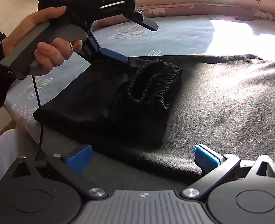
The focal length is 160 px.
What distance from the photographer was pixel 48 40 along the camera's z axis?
0.174 m

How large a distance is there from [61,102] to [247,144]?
1.003 ft

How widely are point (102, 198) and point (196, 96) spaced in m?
0.183

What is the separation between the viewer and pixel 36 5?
3.724 feet

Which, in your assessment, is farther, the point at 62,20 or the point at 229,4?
the point at 229,4

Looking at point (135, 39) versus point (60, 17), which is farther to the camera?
point (135, 39)

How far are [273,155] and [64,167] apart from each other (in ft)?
0.549

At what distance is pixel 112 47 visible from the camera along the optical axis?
52.8cm

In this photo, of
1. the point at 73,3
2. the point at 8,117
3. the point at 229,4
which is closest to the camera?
the point at 73,3

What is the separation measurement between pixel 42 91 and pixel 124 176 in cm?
38.2

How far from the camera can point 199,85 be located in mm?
220

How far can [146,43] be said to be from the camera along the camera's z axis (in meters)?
0.460

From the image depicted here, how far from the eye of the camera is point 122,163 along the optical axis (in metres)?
0.162

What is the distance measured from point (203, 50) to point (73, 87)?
30.8cm

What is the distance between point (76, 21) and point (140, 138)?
0.188m

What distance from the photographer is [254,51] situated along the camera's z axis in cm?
28.1

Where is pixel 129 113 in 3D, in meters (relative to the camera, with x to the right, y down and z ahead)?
(-0.009, 0.002, 0.185)

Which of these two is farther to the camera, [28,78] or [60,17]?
[28,78]

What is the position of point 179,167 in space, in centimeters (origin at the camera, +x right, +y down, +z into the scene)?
(3.6, 4.9, 13.2)

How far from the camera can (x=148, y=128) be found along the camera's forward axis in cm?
18.5

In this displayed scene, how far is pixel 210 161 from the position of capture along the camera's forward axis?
0.094 metres

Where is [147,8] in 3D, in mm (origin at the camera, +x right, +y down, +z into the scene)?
(66, -756, 1002)

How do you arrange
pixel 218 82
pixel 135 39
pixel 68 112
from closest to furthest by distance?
pixel 218 82 < pixel 68 112 < pixel 135 39
